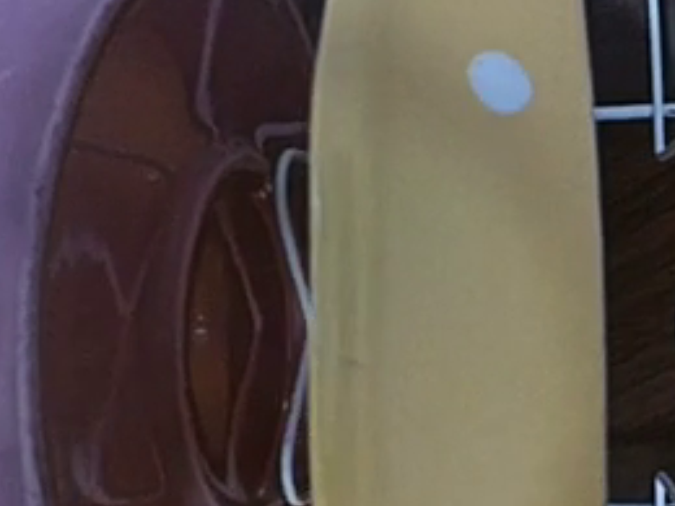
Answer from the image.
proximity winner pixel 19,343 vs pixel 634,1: Pixel 19,343
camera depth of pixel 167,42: 13.7 centimetres
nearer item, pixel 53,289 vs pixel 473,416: Pixel 473,416
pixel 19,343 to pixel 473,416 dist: 5.7 centimetres
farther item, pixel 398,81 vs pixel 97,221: Pixel 97,221
